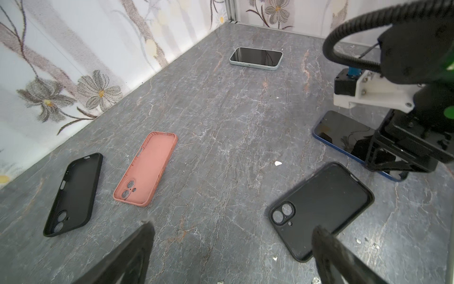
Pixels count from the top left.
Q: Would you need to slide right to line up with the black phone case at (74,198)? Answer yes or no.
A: No
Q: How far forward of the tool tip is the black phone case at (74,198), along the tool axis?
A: Approximately 17 centimetres.
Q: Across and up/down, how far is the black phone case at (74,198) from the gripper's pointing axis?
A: Left 31 centimetres / down 15 centimetres.
